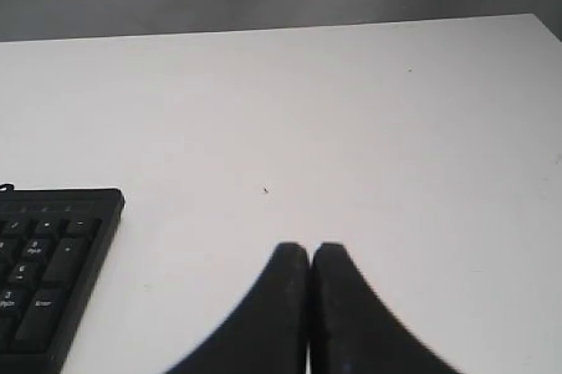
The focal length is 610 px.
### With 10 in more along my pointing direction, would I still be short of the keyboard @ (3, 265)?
No

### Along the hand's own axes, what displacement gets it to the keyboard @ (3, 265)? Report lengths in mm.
Left: 163 mm; down: 105 mm; forward: 196 mm

